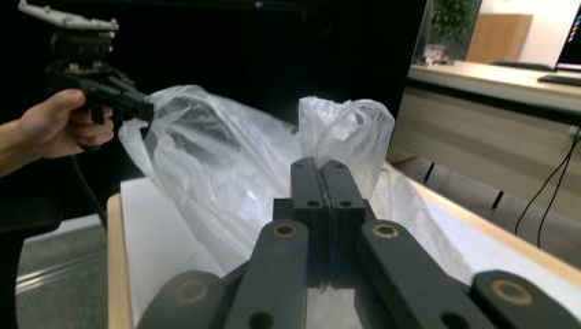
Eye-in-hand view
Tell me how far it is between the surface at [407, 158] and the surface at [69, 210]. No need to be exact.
2.1 m
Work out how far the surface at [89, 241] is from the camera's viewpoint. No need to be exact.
1.4 m
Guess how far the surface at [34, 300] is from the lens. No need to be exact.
1.1 m
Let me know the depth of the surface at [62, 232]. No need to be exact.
1.4 m
